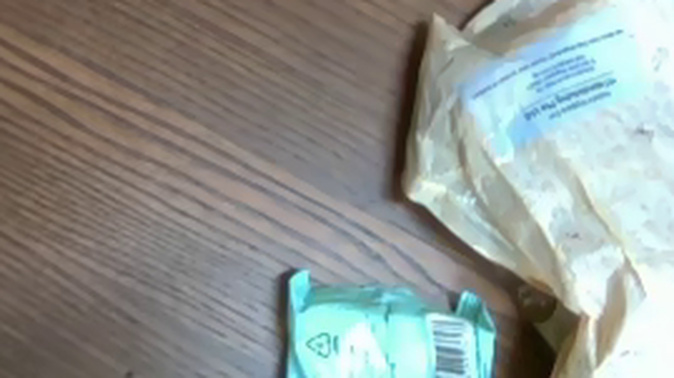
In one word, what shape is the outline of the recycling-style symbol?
Triangle
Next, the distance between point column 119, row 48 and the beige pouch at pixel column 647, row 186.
20.3 centimeters
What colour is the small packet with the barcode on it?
Light teal green
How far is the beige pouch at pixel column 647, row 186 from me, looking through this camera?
31.3 centimeters
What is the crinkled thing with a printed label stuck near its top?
It is a crumpled, beige paper-like bag or wrapper.
